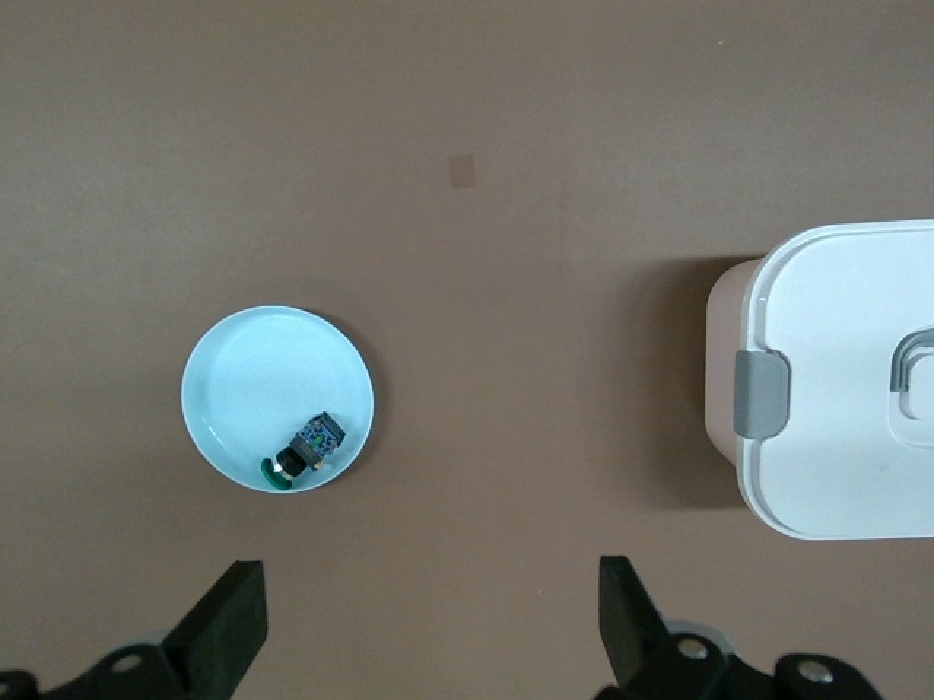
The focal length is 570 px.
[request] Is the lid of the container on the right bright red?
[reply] No, the container's lid is white, with grey fittings.
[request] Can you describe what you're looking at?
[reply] I see a brown surface with a small dark toy-like object on a plate at left, a lidded container at right, and two black gripper parts along the bottom edge.
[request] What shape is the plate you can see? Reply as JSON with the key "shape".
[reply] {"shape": "round"}
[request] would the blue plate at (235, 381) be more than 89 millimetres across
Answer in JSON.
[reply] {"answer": true}
